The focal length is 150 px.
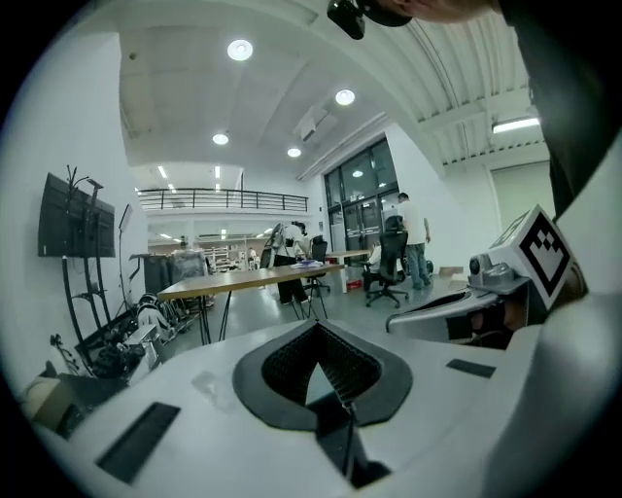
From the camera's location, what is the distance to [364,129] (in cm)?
368.5

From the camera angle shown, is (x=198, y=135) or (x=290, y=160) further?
(x=290, y=160)

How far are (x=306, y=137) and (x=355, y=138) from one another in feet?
5.264

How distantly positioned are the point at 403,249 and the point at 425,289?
1168mm

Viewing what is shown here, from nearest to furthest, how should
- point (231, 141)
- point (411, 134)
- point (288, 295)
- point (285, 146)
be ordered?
point (411, 134) → point (288, 295) → point (231, 141) → point (285, 146)

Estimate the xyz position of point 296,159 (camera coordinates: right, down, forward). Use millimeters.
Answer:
(-789, -4092, 6033)

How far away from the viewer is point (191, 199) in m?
4.356

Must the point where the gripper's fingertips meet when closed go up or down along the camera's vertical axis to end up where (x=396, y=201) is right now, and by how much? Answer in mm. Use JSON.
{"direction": "up", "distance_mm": 1482}

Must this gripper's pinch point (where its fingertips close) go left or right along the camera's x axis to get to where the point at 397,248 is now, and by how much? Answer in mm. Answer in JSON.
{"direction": "right", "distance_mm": 1061}

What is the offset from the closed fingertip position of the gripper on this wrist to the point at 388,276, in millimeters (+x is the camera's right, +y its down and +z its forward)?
(944, 304, 1648)

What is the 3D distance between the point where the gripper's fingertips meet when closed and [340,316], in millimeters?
1861

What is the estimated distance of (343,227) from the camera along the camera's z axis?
5777 mm

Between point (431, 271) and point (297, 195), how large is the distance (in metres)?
5.918

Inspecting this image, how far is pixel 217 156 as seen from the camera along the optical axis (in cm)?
465.4

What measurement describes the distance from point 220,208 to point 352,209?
4.852 meters

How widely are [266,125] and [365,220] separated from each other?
191.55 inches

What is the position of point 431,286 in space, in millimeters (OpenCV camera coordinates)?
(2209, 704, 2281)

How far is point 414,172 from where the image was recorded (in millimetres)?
3031

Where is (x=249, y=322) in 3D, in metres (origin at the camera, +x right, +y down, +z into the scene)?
(-0.880, 0.996, 1.773)

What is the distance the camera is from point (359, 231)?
5228 millimetres

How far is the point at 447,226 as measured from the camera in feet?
8.717

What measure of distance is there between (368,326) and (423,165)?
12.459 feet

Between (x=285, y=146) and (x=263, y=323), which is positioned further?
(x=285, y=146)

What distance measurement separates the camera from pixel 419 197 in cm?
308.2

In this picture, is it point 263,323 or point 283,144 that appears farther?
point 283,144

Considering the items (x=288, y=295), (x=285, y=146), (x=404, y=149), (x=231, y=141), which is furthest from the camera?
(x=285, y=146)

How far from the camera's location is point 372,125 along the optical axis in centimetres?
350.2
